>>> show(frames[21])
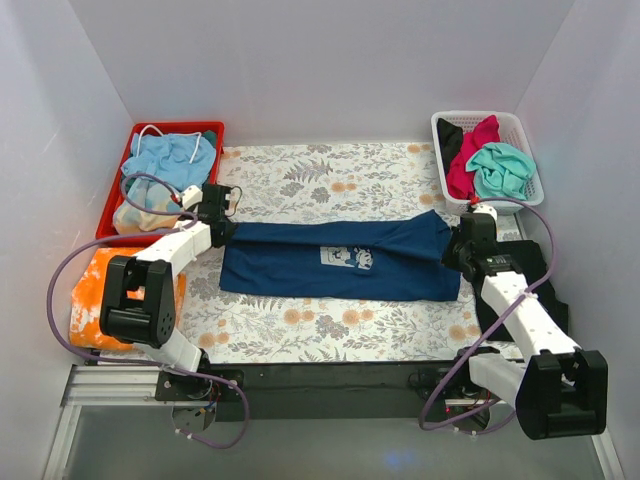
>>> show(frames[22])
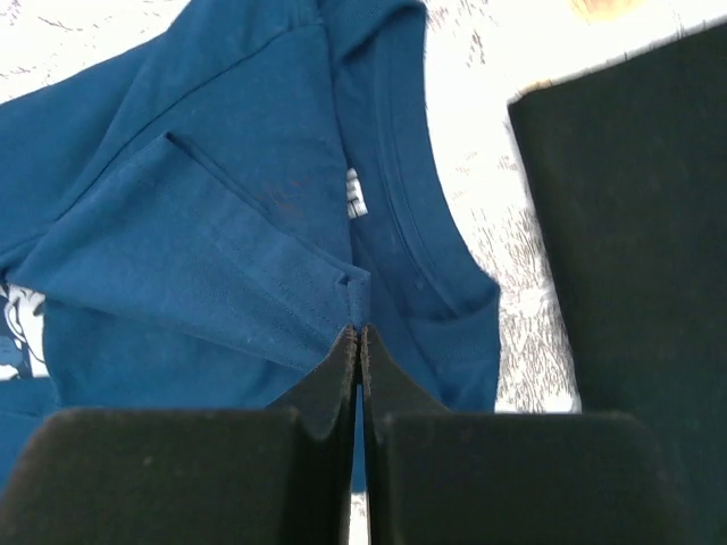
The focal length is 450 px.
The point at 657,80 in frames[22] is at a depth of 179 millimeters.
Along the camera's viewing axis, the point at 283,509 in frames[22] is 34 millimeters out.
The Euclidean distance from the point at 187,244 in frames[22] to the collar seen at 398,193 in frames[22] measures 106 millimeters.
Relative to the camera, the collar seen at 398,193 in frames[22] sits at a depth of 218 millimeters.
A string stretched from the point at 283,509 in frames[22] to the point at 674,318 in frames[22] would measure 207 millimeters.
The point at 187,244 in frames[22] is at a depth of 220 millimeters.
